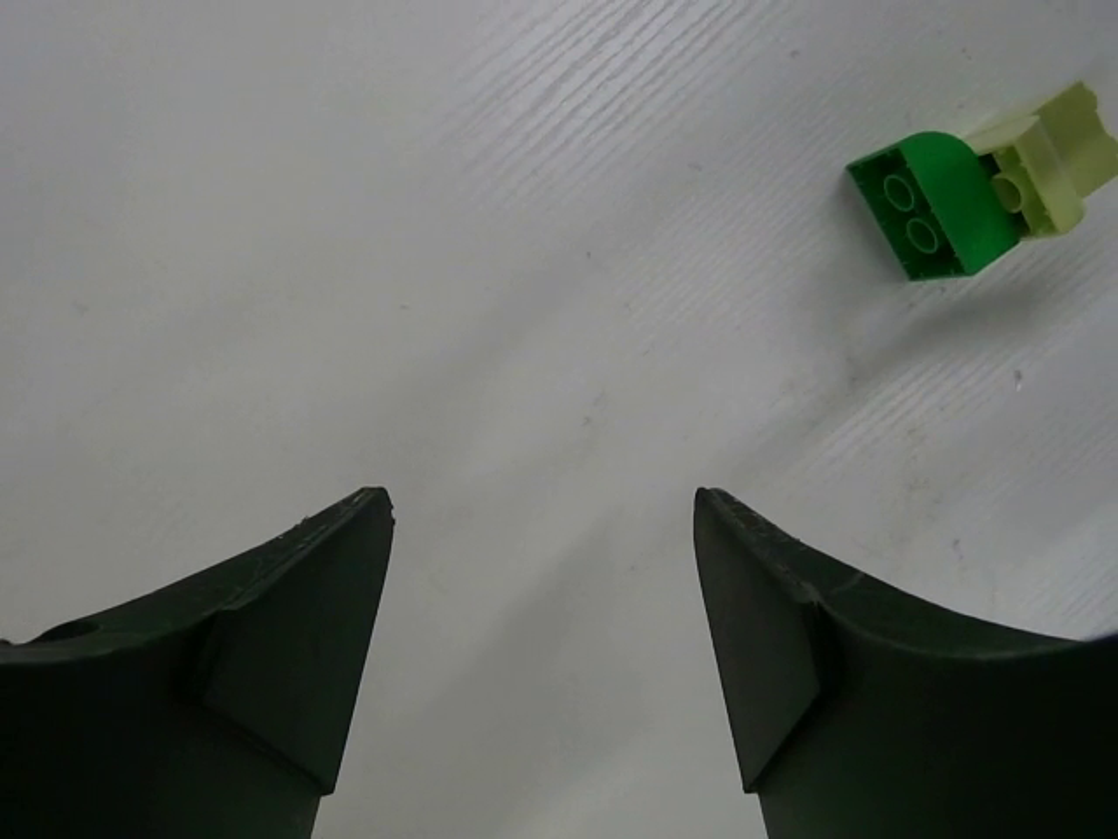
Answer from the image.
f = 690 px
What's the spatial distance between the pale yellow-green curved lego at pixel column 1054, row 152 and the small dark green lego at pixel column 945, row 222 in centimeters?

3.2

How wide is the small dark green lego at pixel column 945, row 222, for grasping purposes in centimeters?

3.6

